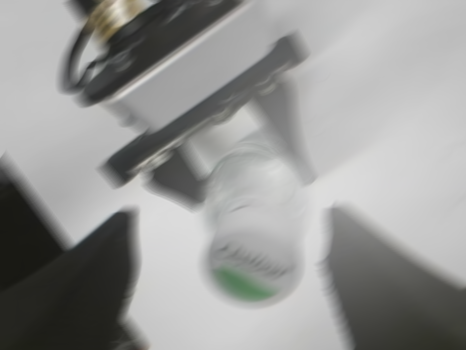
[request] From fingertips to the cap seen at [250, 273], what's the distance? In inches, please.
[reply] 0.5
